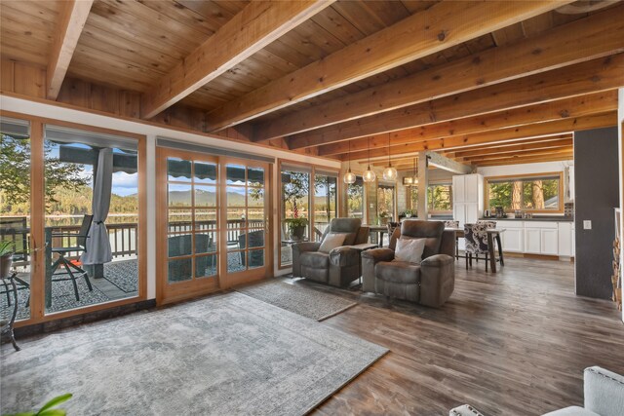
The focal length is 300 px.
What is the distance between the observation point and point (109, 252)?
179 inches

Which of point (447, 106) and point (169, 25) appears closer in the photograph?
point (169, 25)

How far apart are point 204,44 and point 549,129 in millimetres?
4722

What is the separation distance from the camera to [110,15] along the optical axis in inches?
80.9

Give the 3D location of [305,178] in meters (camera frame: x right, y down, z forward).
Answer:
(-0.13, -0.58, 5.89)

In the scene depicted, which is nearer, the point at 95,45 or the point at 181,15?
the point at 181,15

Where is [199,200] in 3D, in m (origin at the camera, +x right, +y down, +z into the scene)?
(-1.59, -0.11, 4.18)

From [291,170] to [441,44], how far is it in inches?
152

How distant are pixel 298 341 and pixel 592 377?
6.54ft

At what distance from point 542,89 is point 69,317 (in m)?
5.30

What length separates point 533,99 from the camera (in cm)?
294

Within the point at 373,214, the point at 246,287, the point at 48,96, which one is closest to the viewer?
the point at 48,96

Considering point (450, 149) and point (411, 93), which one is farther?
point (450, 149)

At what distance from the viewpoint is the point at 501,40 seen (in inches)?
91.7

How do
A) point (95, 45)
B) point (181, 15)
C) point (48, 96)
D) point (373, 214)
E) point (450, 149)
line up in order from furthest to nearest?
point (373, 214) → point (450, 149) → point (48, 96) → point (95, 45) → point (181, 15)

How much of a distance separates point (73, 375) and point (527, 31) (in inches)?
165

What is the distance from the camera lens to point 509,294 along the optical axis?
3.99 meters

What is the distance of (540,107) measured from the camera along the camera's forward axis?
3629 millimetres

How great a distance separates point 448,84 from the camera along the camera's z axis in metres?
2.69

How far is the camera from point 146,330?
2.92 metres

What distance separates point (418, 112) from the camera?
377 cm

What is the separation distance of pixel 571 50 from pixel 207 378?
3.51 metres

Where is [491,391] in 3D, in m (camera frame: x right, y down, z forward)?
(1.19, 1.21, 1.95)
